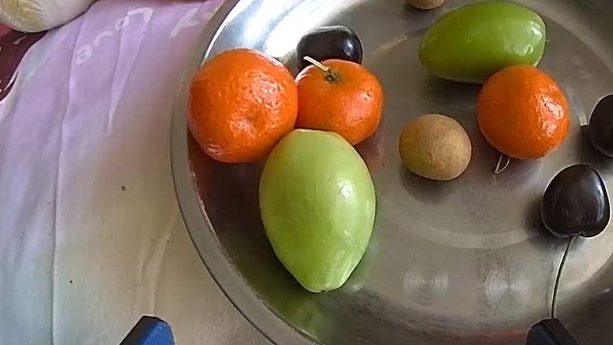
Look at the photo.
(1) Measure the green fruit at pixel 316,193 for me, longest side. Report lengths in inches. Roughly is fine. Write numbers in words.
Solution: Two inches.
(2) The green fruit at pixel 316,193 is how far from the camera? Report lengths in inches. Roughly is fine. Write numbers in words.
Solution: Five inches.
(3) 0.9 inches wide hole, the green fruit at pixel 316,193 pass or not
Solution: No.
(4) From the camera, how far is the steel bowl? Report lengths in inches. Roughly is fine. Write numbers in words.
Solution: Six inches.
